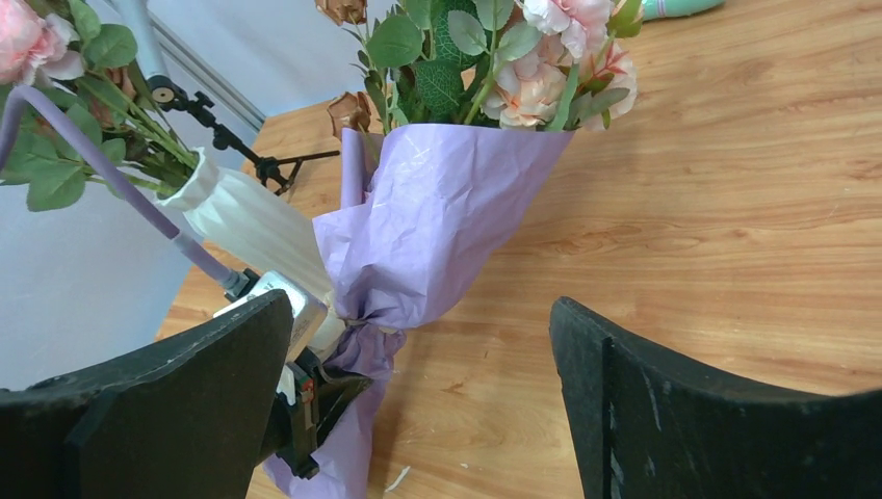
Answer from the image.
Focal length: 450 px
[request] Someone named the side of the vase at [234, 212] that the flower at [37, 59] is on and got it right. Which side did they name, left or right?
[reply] left
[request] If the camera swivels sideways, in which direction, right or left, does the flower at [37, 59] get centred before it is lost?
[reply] left
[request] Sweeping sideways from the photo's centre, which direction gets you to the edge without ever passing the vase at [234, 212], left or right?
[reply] right
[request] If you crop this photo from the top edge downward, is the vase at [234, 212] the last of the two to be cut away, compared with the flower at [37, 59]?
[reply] yes
